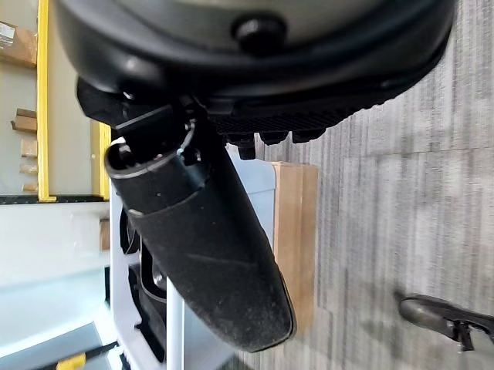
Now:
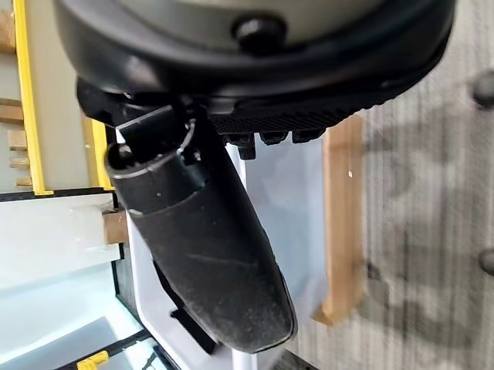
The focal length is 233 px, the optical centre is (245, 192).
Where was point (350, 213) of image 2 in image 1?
[305, 249]
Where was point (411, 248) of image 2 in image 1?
[351, 285]
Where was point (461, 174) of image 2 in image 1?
[389, 228]
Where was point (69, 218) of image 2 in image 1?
[69, 223]
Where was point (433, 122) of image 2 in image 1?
[370, 183]
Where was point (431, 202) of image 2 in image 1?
[367, 248]
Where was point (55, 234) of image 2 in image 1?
[55, 237]
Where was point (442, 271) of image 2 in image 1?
[373, 308]
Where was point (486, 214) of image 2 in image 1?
[406, 264]
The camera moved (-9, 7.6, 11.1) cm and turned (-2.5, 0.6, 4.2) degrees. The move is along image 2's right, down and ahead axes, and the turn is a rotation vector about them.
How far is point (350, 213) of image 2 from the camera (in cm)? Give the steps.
In image 1: (305, 249)
Lens distortion: small
Corrected for the turn = (305, 249) rotated by (2.5, -0.6, -4.2) degrees = (305, 234)
Disparity in x = 305 - 350 = -45 px
Pixels from centre = 305 - 245 = 60 px
Depth = (focal length × move right - pixels from centre × move ahead) / disparity = (233 × (-9) - 60 × 11.1) / (-45) = (-2097 - 666) / (-45) = -2763 / (-45) = 61.4 cm
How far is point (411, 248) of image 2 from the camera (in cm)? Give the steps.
In image 1: (351, 285)
Lens distortion: small
Corrected for the turn = (351, 285) rotated by (2.5, -0.6, -4.2) degrees = (352, 265)
Disparity in x = 352 - 411 = -59 px
Pixels from centre = 352 - 245 = 107 px
Depth = (focal length × move right - pixels from centre × move ahead) / disparity = (233 × (-9) - 107 × 11.1) / (-59) = (-2097 - 1187.7) / (-59) = -3284.7 / (-59) = 55.7 cm
